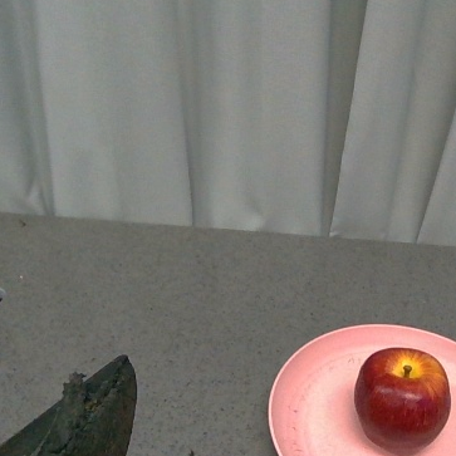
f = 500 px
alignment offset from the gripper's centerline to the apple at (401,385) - 73 mm to the right, then 195 mm down
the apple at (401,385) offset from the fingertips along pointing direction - 213 mm
